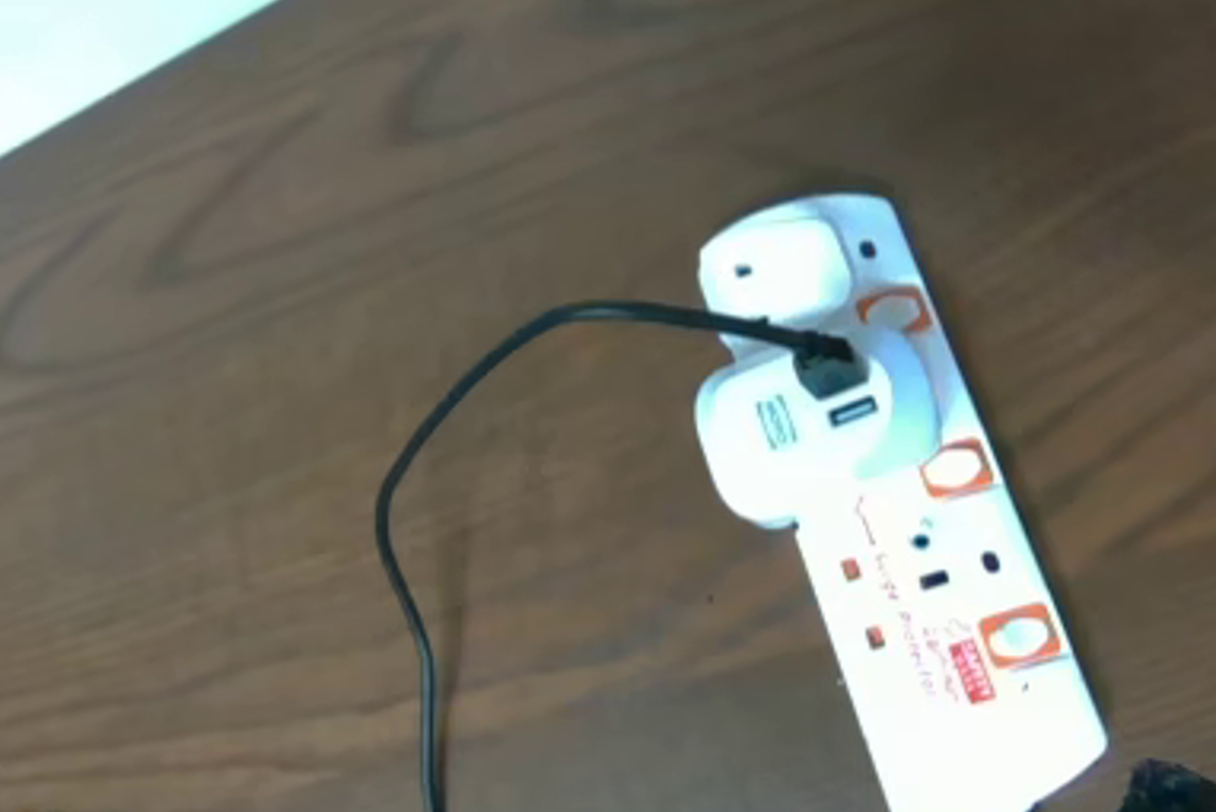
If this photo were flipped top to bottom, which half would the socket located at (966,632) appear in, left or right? right
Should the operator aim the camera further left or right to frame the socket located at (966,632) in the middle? right
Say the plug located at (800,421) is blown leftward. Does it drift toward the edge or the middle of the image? the middle
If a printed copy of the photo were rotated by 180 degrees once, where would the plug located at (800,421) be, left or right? left
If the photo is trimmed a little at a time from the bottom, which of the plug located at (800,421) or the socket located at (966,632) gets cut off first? the socket
